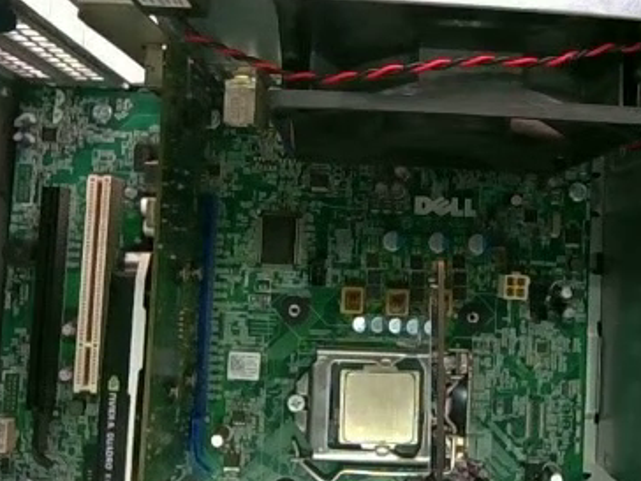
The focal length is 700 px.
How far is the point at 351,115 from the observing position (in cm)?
16.2

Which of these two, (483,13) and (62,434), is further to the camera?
(62,434)

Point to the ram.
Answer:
(442, 353)

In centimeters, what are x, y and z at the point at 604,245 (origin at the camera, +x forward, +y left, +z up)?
(29.3, -12.4, -0.2)

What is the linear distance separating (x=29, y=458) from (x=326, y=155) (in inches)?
6.96

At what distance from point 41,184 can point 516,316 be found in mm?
207

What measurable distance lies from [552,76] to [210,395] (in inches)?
7.94

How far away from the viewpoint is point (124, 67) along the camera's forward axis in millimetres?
272

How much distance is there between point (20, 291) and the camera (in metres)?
0.30

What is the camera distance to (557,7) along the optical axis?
13.8cm

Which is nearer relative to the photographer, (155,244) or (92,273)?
(155,244)

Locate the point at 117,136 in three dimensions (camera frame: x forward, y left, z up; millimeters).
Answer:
(302, 85, 44)

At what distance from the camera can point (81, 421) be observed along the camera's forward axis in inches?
11.73

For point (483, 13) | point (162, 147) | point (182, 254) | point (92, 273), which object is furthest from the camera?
point (92, 273)

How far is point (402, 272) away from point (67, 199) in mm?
141

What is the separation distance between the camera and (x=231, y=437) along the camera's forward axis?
0.969 ft

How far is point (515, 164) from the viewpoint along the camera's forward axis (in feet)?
0.80

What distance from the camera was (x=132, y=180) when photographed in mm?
300

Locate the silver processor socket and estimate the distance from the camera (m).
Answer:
[370, 406], 0.287 m
